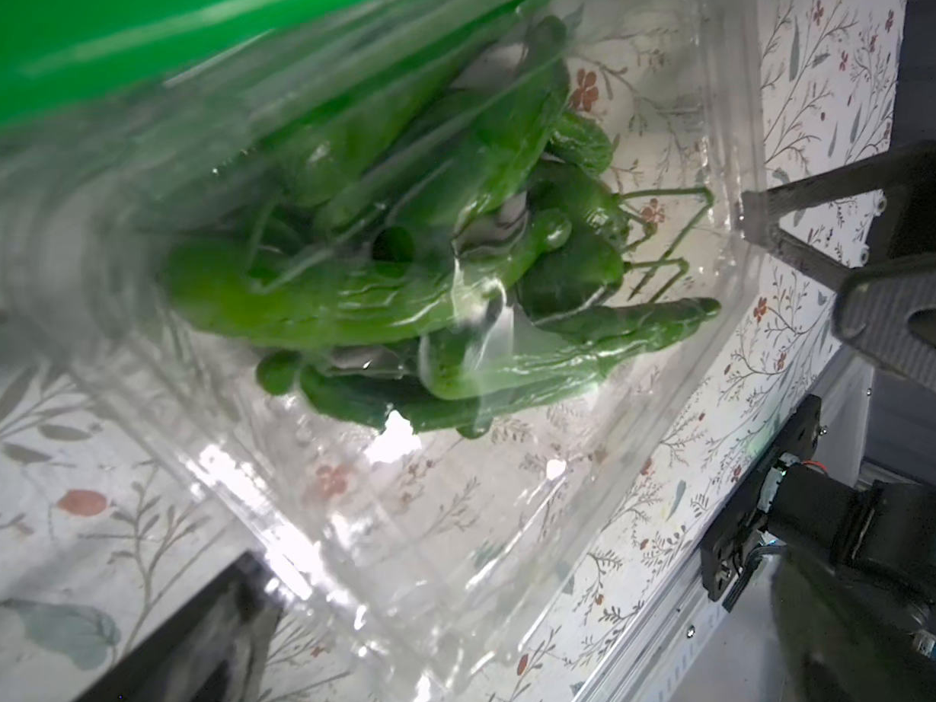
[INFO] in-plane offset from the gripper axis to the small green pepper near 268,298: left by 0.05 m, up by 0.04 m
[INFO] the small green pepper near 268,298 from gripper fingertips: 0.07 m
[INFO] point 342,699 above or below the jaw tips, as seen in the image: below
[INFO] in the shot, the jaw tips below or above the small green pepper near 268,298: below
